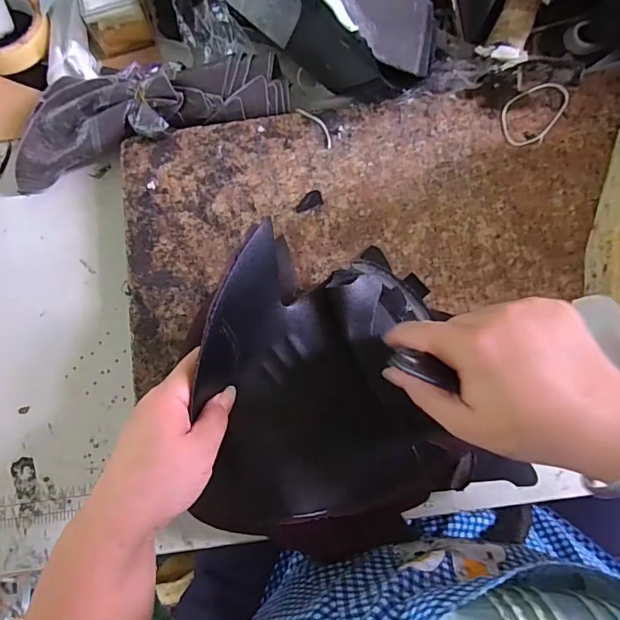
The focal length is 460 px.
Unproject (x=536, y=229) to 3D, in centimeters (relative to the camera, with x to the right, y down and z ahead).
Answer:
(17.8, -6.2, 38.7)

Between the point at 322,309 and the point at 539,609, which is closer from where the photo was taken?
the point at 539,609

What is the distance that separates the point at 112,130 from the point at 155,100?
0.046 meters

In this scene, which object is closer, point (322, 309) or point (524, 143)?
point (322, 309)

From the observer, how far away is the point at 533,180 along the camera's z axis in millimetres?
396

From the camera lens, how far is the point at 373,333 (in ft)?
1.084

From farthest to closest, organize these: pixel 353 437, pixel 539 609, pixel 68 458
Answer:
1. pixel 68 458
2. pixel 353 437
3. pixel 539 609

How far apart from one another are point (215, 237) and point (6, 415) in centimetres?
23.4

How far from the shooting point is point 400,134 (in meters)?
0.405

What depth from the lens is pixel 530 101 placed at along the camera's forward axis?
41.4 centimetres

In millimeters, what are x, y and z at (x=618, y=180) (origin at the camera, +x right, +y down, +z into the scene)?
(233, -97, 380)

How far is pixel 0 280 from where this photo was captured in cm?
40.1

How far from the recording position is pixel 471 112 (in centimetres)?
41.0

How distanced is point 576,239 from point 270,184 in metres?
0.246

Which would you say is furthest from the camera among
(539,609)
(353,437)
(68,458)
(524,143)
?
(524,143)

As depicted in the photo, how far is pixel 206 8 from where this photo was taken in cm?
40.6

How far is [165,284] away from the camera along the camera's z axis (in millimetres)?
374

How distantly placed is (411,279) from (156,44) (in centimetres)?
34.4

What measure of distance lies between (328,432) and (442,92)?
29.9 cm

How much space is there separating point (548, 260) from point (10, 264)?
1.500ft

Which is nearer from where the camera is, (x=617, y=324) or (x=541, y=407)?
(x=541, y=407)

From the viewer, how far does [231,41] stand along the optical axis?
0.412 meters

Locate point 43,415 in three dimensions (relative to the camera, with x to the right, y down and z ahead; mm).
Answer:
(-228, 91, 376)
